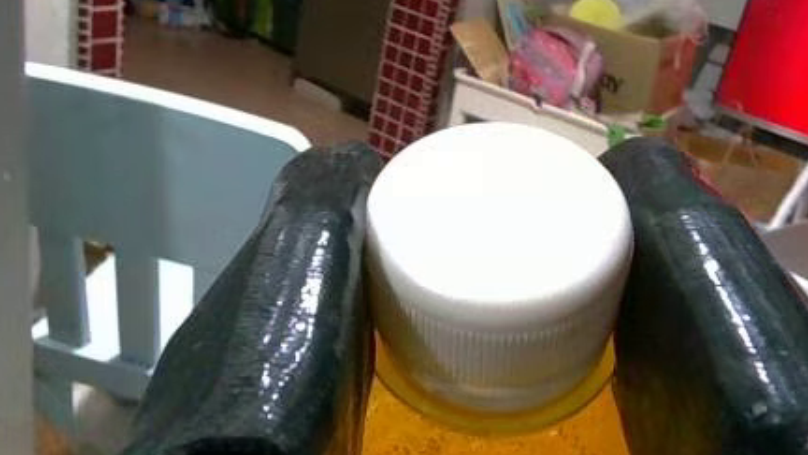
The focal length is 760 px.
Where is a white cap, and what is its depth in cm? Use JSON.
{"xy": [500, 225], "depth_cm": 7.5}
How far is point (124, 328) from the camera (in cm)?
87.4
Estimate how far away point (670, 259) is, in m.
0.07
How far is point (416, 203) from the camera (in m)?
0.08
